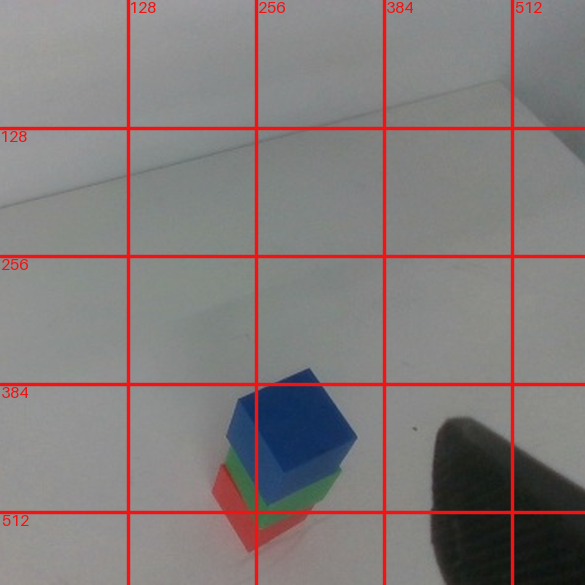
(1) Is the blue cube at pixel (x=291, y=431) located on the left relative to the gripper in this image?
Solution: Nope
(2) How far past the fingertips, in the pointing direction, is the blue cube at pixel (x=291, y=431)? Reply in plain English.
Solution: The fingertips would draw even with the blue cube at pixel (x=291, y=431) after a forward move of 26.0 centimetres.
